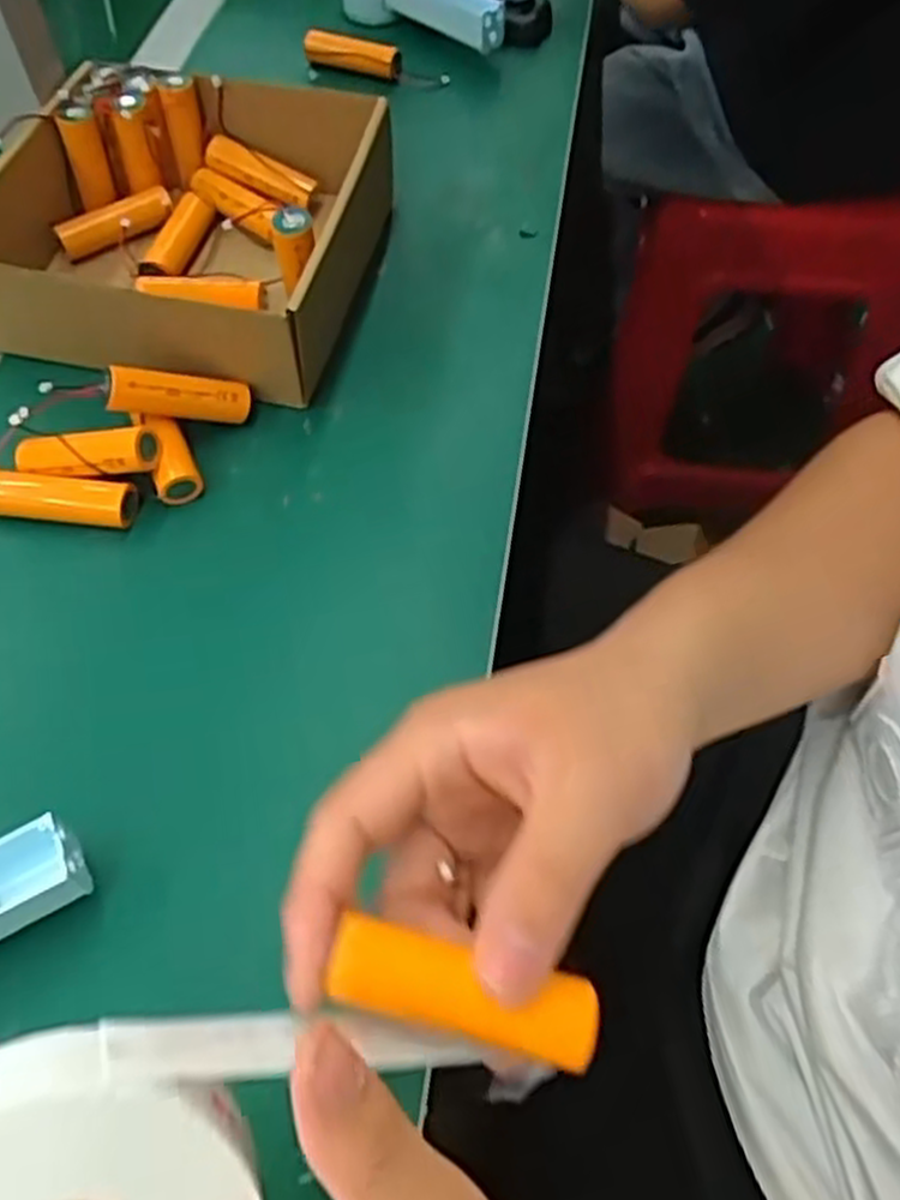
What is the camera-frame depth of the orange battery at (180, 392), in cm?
46.1
